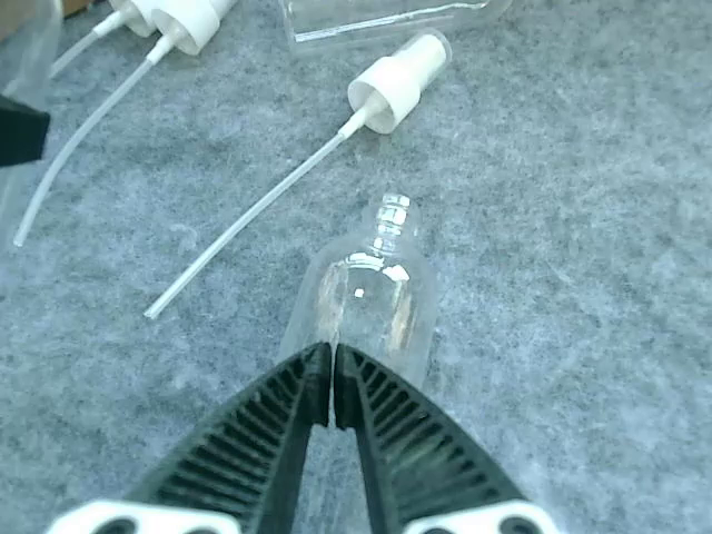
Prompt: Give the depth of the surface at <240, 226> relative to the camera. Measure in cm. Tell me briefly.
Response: Close to 17.9 centimetres.

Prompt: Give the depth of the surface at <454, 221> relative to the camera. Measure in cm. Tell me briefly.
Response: Close to 17.5 centimetres.

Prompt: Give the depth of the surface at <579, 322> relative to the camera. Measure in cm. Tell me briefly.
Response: Close to 16.1 centimetres.

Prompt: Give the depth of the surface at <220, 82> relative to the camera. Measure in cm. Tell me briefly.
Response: Close to 20.0 centimetres.

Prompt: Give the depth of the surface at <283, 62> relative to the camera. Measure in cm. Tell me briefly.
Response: Close to 20.2 centimetres.

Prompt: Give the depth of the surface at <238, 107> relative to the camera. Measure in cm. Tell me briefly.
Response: Close to 19.6 centimetres.

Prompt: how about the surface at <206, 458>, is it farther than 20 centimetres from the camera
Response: No.

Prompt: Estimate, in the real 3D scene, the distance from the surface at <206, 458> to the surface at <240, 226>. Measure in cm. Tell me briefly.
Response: They're about 10.4 centimetres apart.

